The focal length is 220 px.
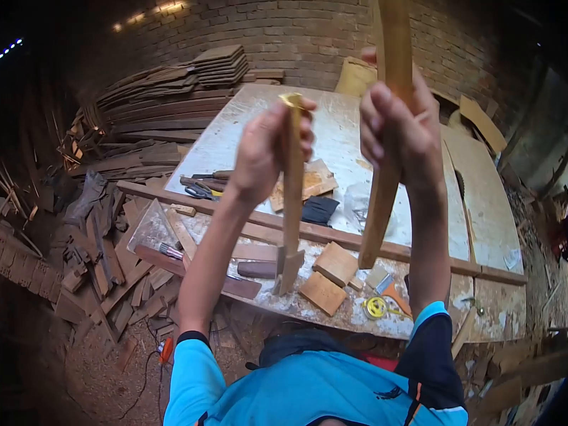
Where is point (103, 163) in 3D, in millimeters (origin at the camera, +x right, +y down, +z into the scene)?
(-2418, -696, 2142)

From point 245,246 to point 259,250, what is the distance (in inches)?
1.84

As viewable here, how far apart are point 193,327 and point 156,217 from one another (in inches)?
24.24

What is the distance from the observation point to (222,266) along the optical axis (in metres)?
0.263

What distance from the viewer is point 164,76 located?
6.020 ft

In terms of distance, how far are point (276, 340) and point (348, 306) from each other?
239 mm

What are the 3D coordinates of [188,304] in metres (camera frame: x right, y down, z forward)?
(-0.126, 0.122, 0.253)

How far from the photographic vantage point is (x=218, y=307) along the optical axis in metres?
1.220

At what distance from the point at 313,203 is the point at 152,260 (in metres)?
0.569

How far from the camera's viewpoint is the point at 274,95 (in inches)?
45.45

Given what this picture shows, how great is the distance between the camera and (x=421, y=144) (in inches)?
4.98

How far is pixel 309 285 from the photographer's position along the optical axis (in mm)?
561

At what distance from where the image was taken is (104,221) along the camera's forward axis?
4.574 ft

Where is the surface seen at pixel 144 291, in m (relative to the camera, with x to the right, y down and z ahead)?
(-0.954, 0.536, 1.208)

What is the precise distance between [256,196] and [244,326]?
123.2 cm

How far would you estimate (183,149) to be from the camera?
1872mm

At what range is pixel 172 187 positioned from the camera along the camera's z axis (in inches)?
31.23
